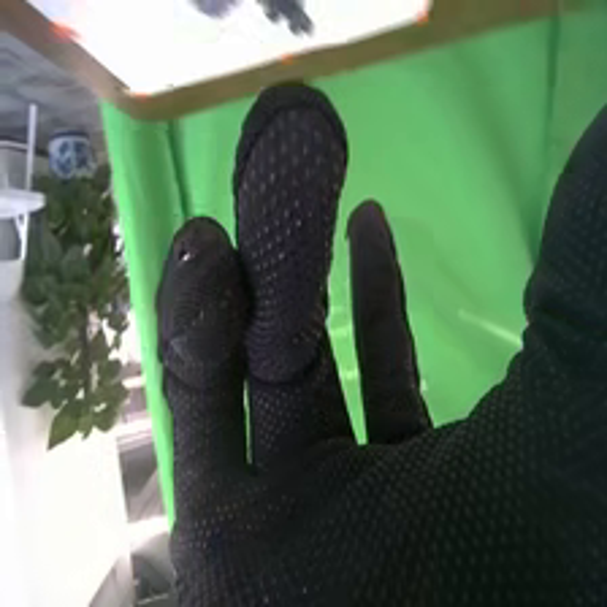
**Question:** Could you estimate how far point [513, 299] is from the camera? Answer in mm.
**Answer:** 1045 millimetres

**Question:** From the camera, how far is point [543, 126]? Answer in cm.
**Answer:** 104.5 centimetres

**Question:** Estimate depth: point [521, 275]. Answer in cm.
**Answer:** 104.6 centimetres

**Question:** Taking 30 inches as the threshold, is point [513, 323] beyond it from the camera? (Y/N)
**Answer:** Y

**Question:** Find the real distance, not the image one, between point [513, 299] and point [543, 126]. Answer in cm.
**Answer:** 35.2 centimetres

